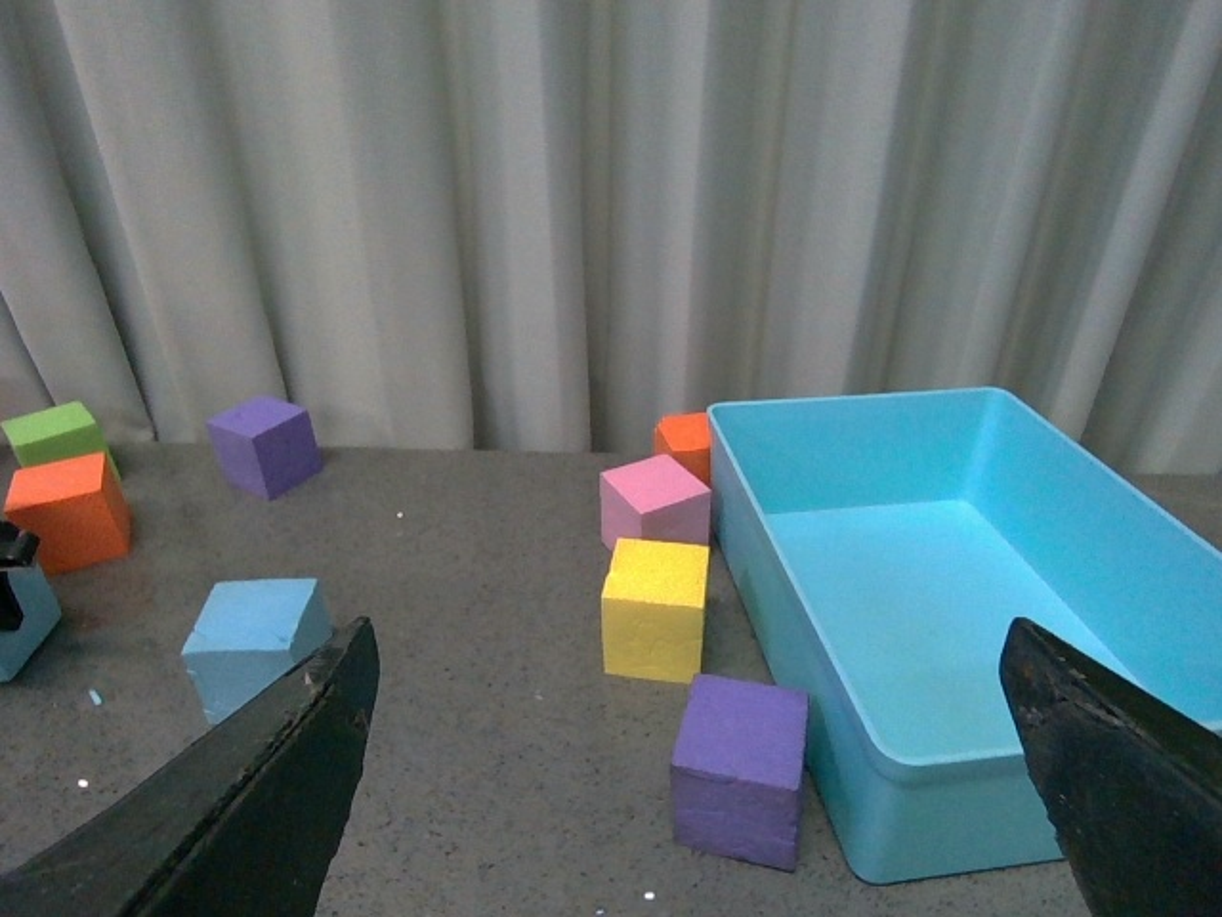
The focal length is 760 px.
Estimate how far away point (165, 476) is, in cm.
69.0
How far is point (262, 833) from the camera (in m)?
0.072
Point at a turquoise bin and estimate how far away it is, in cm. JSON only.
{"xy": [892, 526], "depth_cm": 60.9}
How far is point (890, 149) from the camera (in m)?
0.578
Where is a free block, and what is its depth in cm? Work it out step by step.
Position in the image: (736, 763)
Edge pixels: (730, 857), (744, 682)
Span in the image = √((744 - 730)² + (857 - 682)²) = 176 px
Actual span ≈ 8.2 cm
Distance from the camera = focal length · actual span / span in the image = 760 · 8.2 / 176 = 35.4 cm
